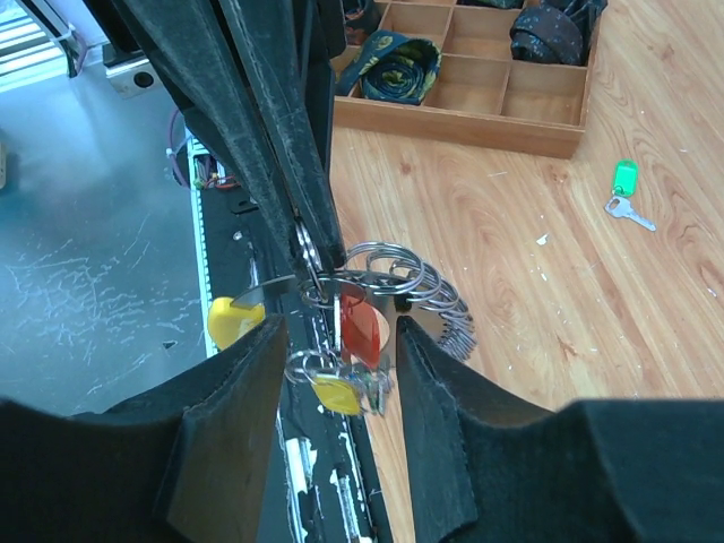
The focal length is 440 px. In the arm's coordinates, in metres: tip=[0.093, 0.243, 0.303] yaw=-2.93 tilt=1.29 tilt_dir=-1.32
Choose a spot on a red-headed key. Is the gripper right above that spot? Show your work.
Red-headed key: pixel (360, 322)
Where the gripper would land: (339, 326)
Offset right in the image ≈ 0.010 m
Offset up in the image ≈ -0.006 m
Image right, in the arm's axes = (cos(yaw), sin(yaw)) = (cos(-2.93), sin(-2.93)) = (-0.978, -0.210)
Image up, in the arm's axes = (-sin(yaw), cos(yaw)) = (0.210, -0.978)
Move = offset right × image right + offset up × image up = 0.010 × (-0.978, -0.210) + (-0.006) × (0.210, -0.978) = (-0.011, 0.004) m
Target = tip + move = (0.093, 0.243) + (-0.011, 0.004) = (0.082, 0.247) m
Distance to move = √((-0.011)² + 0.004²) = 0.012 m
Lined up (within 0.02 m)? 0.012 < 0.02, so yes
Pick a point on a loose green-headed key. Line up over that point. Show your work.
Loose green-headed key: pixel (623, 181)
Where the gripper would land: (339, 326)
Offset right in the image ≈ 0.259 m
Offset up in the image ≈ 0.236 m
Image right, in the arm's axes = (cos(yaw), sin(yaw)) = (cos(-2.93), sin(-2.93)) = (-0.978, -0.210)
Image up, in the arm's axes = (-sin(yaw), cos(yaw)) = (0.210, -0.978)
Move = offset right × image right + offset up × image up = 0.259 × (-0.978, -0.210) + 0.236 × (0.210, -0.978) = (-0.204, -0.285) m
Target = tip + move = (0.093, 0.243) + (-0.204, -0.285) = (-0.111, -0.042) m
Distance to move = √((-0.204)² + (-0.285)²) = 0.350 m
Lined up already (within 0.02 m)? 0.350 ≥ 0.02, so no
